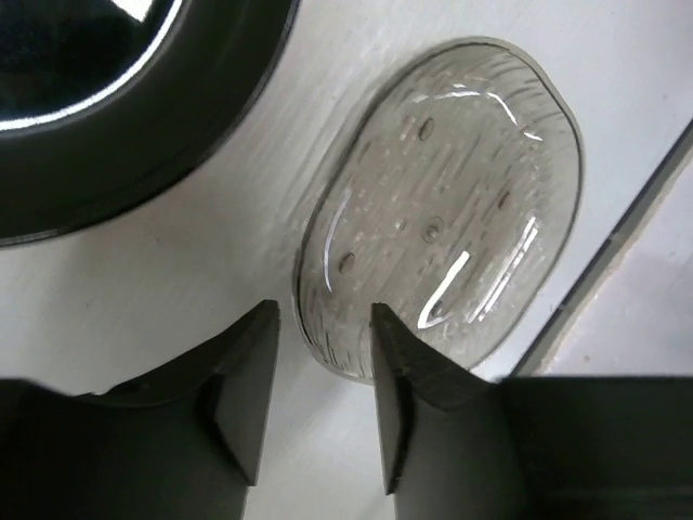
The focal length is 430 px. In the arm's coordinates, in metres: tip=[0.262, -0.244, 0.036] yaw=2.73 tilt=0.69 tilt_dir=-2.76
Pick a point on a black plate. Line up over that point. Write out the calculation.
Black plate: pixel (88, 151)
Going straight down, the gripper lands at: (294, 285)
Gap right in the picture ≈ -0.060 m
Gap up in the picture ≈ 0.061 m
Picture right, in the arm's axes = (cos(yaw), sin(yaw)) = (cos(2.73), sin(2.73)) = (-0.916, 0.400)
Picture up, in the arm's axes = (-sin(yaw), cos(yaw)) = (-0.400, -0.916)
Move = gap right × picture right + gap up × picture up = -0.060 × (-0.916, 0.400) + 0.061 × (-0.400, -0.916) = (0.031, -0.080) m
Goal = tip + move = (0.262, -0.244) + (0.031, -0.080) = (0.293, -0.324) m
Distance to move = √(0.031² + (-0.080)²) = 0.086 m
Lined up already (within 0.02 m)? 0.086 ≥ 0.02, so no
